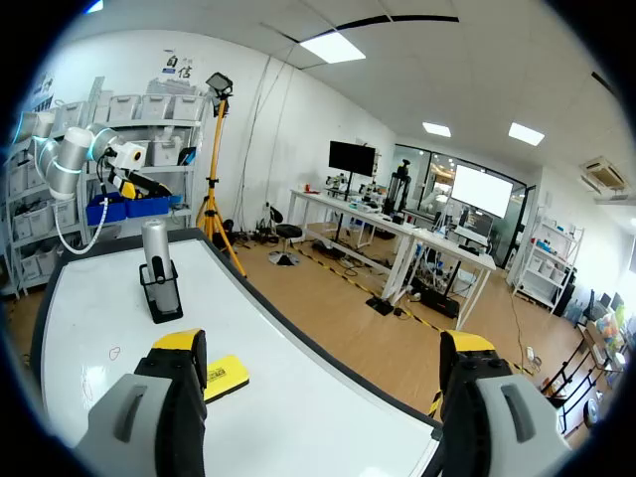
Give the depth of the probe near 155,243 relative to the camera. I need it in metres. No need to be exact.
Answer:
0.3
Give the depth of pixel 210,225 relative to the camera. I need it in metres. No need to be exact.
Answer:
1.8
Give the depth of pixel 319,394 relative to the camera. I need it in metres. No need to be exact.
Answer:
0.3
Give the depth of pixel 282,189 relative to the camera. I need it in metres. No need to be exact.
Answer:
3.1
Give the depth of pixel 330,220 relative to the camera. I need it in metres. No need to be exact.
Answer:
4.2
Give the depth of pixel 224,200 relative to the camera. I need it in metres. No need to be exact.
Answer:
2.4
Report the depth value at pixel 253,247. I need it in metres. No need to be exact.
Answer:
2.5
